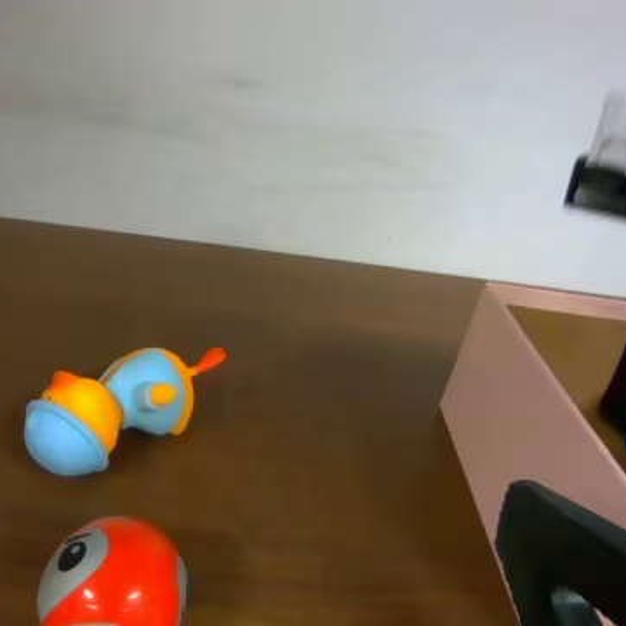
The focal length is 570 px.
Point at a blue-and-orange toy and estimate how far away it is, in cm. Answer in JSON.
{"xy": [139, 397], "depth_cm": 33.0}
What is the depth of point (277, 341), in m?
0.470
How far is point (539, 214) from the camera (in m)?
0.594
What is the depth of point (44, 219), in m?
0.633
